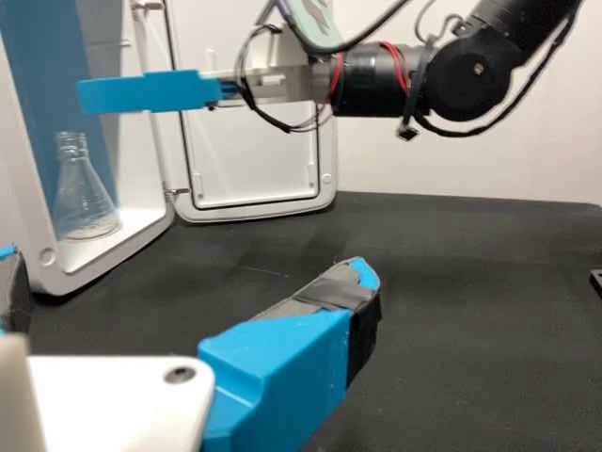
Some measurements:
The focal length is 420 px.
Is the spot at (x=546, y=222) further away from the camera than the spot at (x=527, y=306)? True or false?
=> True
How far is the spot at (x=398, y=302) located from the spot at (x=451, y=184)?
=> Roughly 416 millimetres
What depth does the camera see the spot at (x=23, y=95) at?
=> Roughly 548 millimetres
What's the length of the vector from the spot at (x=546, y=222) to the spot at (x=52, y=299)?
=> Roughly 677 millimetres
